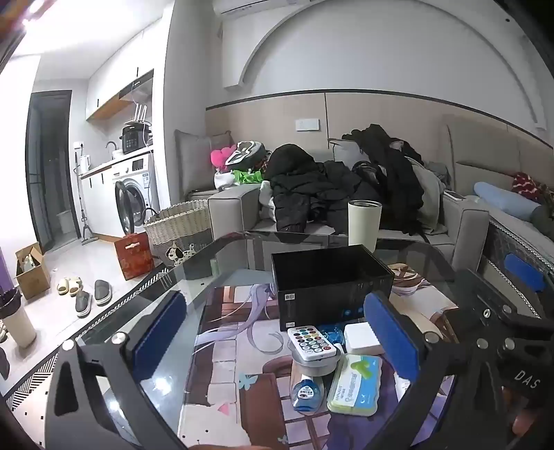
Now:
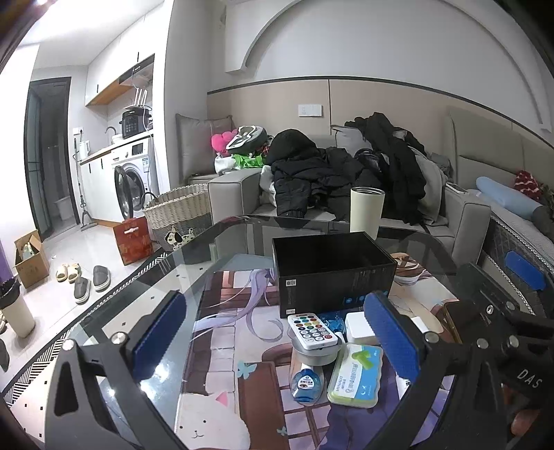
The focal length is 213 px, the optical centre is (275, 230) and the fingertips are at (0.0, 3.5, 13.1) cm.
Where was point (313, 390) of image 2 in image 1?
[313, 399]
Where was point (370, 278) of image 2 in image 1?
[367, 290]
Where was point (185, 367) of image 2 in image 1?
[187, 379]
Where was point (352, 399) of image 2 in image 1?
[352, 408]
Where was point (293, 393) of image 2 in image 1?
[294, 403]
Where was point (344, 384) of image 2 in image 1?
[343, 394]
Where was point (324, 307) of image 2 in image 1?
[324, 320]
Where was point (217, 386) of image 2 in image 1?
[219, 397]
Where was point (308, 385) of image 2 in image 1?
[308, 395]
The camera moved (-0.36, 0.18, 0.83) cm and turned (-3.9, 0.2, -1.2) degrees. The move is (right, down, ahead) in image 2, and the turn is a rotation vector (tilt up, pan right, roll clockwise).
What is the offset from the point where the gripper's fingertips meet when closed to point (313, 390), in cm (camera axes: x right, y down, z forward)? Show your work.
Match in image 1: (313, 399)
Lens distortion: too large to triangulate
Estimated depth ≈ 16.7 cm
Right of the camera ≈ 3.8 cm
Down from the camera ≈ 16.1 cm
From the fingertips = (right, down, depth) - fingertips = (3.8, 16.1, 16.7) - (0.0, 3.5, 13.1) = (3.8, 12.6, 3.6) cm
If I closed now, would that point be between the fingertips? no
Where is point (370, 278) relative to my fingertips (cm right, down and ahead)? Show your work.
Match in image 1: (367, 290)
Lens distortion: small
With the camera's turn undone = (367, 290) rotated by (3.9, -0.2, 1.2) degrees = (363, 276)
Parallax in x = 363 - 370 = -7 px, too small to triangulate
Estimated depth ≈ 27.7 cm
Right of the camera ≈ 13.5 cm
Down from the camera ≈ 6.9 cm
From the fingertips = (right, down, depth) - fingertips = (13.5, 6.9, 27.7) - (0.0, 3.5, 13.1) = (13.5, 3.4, 14.6) cm
If I closed now, would that point be between the fingertips? no
